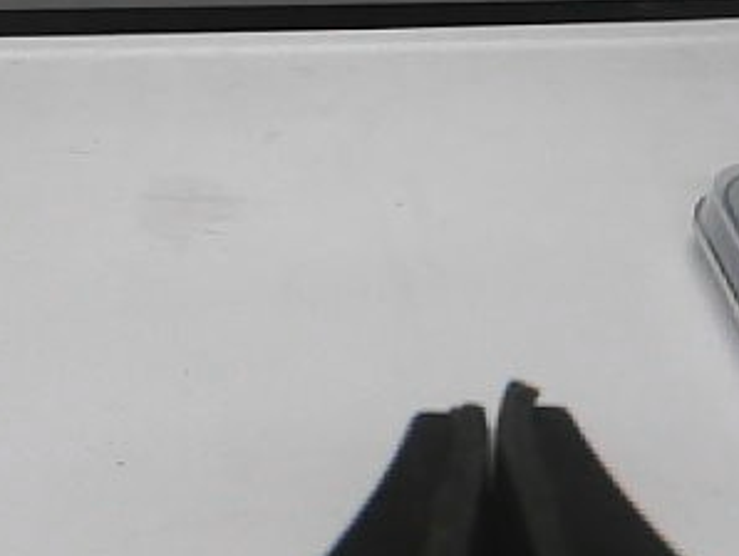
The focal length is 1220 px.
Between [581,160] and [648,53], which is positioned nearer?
[581,160]

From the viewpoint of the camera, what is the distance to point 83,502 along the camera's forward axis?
389mm

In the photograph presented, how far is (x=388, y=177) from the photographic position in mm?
508

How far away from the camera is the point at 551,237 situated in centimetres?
48.6

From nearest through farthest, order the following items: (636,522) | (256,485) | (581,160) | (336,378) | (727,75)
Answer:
1. (636,522)
2. (256,485)
3. (336,378)
4. (581,160)
5. (727,75)

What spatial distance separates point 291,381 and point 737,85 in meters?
0.275

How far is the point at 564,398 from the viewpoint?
0.426 m

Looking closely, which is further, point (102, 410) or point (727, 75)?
point (727, 75)

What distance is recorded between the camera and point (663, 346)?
1.459 feet

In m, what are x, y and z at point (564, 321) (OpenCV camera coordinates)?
(0.073, 0.016, 0.452)

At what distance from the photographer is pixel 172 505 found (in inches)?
15.34

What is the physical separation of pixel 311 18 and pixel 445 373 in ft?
0.761

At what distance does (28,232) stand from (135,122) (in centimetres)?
7.6

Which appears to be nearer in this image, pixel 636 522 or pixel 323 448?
pixel 636 522

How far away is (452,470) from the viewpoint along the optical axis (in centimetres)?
9.8

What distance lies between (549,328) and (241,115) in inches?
6.80

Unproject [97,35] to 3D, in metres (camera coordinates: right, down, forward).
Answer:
(-0.123, -0.111, 0.571)

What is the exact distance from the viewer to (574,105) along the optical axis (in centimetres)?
55.0

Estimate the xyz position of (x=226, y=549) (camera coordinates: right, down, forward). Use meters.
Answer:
(-0.042, 0.081, 0.379)

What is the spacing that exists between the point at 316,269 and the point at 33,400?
11.1 cm

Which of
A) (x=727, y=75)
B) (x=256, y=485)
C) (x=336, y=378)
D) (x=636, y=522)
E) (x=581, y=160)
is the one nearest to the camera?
(x=636, y=522)

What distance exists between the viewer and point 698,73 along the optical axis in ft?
1.874

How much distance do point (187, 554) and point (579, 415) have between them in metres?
0.137
